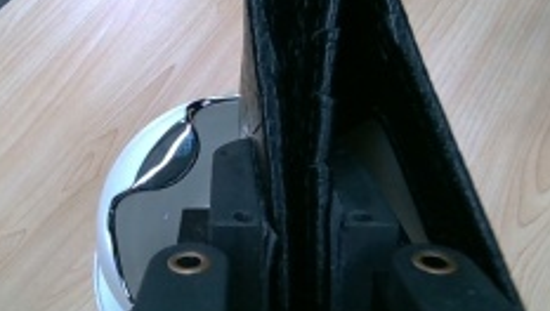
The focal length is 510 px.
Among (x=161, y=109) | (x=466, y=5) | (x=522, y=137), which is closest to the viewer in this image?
(x=522, y=137)

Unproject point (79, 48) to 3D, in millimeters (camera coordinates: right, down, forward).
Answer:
(-168, -92, 424)

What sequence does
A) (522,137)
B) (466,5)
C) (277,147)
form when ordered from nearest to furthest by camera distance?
1. (277,147)
2. (522,137)
3. (466,5)

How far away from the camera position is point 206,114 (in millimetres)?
258

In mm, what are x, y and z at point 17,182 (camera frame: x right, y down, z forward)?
(-193, 20, 367)

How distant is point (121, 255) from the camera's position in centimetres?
22.9

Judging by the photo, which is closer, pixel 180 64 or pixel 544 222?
pixel 544 222

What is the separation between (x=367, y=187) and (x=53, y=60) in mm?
398

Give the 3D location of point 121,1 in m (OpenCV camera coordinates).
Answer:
(-0.138, -0.139, 0.447)

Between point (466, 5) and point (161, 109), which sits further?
point (466, 5)

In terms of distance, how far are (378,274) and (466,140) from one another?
31.1 centimetres

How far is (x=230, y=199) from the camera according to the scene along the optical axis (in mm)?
86

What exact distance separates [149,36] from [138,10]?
0.108ft

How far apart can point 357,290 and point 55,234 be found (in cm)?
31.5

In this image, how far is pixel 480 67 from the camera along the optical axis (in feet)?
1.293

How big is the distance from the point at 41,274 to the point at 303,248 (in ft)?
0.998

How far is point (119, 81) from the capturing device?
0.406 metres

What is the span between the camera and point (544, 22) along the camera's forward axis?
41.0 cm

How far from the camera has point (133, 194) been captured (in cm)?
23.3

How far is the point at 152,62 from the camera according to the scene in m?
0.412

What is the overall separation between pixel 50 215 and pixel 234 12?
22.1 centimetres

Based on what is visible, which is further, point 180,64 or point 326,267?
point 180,64

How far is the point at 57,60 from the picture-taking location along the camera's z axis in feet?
1.377
